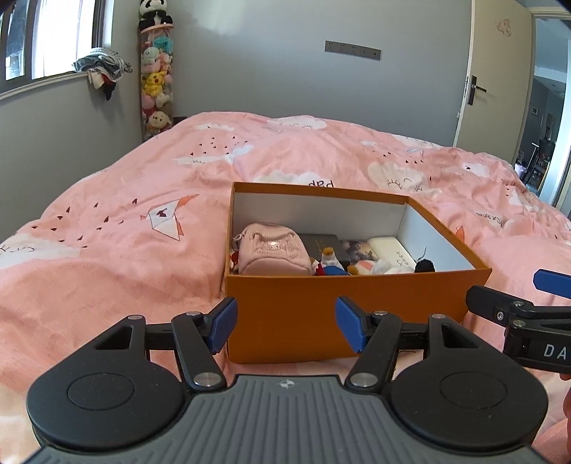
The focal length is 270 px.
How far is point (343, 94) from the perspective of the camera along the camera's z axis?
1.75 meters

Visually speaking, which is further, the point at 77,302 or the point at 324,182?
the point at 324,182

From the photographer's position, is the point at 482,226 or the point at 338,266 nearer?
the point at 338,266

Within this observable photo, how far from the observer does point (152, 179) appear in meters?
0.51

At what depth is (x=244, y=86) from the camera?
5.770 feet

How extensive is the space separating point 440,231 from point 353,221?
0.473 feet

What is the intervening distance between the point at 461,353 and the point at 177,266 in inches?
11.69

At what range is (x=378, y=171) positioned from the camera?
0.65 metres

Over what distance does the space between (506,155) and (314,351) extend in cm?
257.8

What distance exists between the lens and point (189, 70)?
1675 millimetres

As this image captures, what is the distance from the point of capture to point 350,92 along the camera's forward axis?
5.700 feet

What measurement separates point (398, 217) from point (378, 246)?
0.215 ft

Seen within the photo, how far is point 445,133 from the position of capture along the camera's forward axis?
5.878 feet

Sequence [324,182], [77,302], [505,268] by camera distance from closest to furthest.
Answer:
1. [77,302]
2. [505,268]
3. [324,182]

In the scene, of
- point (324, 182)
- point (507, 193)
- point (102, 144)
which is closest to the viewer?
point (324, 182)

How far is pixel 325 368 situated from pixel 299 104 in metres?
1.94

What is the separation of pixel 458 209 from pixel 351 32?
1788 mm

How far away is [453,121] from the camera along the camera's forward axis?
1722 mm

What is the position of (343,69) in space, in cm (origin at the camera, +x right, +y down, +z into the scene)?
(41.6, -125.4, 164.5)

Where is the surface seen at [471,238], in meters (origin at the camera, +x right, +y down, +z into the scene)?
(0.335, -0.001, 0.401)

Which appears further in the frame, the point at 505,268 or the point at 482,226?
the point at 482,226

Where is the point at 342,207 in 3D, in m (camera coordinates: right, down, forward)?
(0.088, -0.049, 0.411)

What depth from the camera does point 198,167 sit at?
552mm
